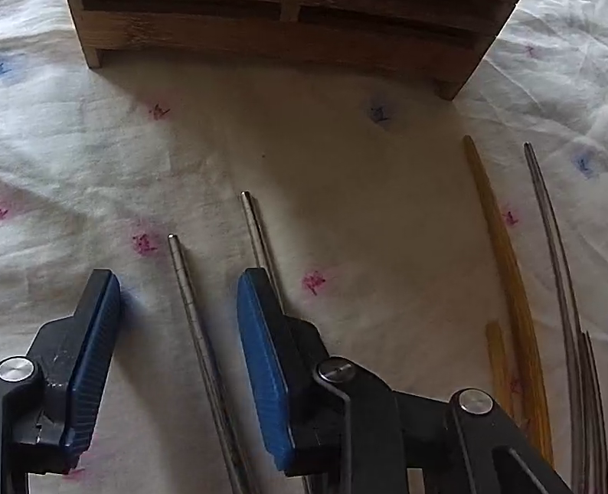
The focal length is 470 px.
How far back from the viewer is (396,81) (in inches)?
6.57

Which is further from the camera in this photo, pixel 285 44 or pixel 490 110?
pixel 490 110

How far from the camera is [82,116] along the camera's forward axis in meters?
0.134

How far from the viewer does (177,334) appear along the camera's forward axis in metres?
0.121

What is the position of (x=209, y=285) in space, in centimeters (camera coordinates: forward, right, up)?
(12.7, -2.5, -1.1)

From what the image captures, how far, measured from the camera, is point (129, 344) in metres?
0.117

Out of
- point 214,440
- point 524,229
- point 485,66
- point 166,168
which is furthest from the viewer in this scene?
point 485,66

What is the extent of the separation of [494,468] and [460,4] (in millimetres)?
126

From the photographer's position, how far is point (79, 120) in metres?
0.134

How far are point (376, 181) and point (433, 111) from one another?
0.041 metres

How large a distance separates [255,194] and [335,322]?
44 mm

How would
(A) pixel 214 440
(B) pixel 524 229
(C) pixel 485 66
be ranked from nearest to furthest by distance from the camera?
(A) pixel 214 440 → (B) pixel 524 229 → (C) pixel 485 66

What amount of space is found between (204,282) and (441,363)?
74mm

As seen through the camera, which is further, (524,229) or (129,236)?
(524,229)

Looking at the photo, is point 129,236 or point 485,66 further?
point 485,66

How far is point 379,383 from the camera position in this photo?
84mm

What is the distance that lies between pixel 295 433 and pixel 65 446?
0.036 metres

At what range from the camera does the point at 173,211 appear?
0.431ft

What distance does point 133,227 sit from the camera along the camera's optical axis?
0.127m

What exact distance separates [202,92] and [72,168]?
0.050 m

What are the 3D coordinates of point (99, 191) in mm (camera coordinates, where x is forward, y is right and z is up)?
(128, -59, 15)

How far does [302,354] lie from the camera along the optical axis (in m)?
0.090

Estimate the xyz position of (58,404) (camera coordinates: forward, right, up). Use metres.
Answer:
(0.068, -0.038, -0.028)
